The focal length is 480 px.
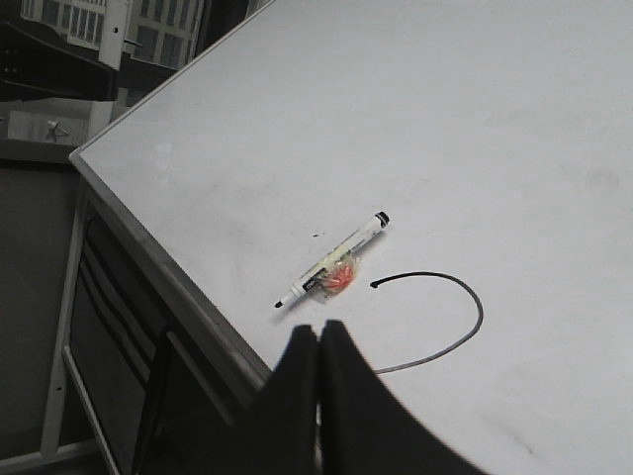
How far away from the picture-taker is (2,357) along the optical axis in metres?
1.04

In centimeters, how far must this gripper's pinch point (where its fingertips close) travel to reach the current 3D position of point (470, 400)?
26.6

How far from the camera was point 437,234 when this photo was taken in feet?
1.48

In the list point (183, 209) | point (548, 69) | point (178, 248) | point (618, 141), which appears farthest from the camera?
point (183, 209)

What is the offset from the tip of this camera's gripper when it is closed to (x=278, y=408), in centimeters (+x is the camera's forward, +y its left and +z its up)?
(-4.0, 0.7, 0.3)

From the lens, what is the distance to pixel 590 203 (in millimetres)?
408

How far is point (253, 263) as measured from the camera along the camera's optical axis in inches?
20.69

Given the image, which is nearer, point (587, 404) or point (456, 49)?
point (587, 404)

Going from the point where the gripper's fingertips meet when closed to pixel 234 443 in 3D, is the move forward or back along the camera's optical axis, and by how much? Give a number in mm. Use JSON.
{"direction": "back", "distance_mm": 49}

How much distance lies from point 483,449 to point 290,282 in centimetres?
23.3

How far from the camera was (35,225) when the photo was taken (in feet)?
3.23

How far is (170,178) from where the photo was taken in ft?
2.34

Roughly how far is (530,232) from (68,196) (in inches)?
36.10

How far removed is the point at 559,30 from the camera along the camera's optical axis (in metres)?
0.56

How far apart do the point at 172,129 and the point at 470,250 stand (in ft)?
1.90

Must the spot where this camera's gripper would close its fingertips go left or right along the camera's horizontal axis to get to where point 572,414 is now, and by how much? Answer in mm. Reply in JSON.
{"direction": "right", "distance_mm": 161}

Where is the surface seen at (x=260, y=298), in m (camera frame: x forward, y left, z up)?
(0.489, 0.061, -0.072)

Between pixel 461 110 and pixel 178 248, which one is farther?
pixel 178 248

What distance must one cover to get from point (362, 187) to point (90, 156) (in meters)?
0.58

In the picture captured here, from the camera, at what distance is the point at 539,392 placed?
1.083ft

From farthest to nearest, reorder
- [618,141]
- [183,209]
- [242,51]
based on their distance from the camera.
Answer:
[242,51]
[183,209]
[618,141]

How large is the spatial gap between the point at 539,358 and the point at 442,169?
0.726 feet

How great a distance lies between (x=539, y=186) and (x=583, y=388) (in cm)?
18.7

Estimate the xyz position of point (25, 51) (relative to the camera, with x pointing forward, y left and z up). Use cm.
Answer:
(31.0, 18.8, 11.1)

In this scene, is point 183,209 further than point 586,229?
Yes

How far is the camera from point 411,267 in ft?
1.44

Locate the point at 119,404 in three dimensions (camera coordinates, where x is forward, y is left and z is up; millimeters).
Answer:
(786, 324, -285)
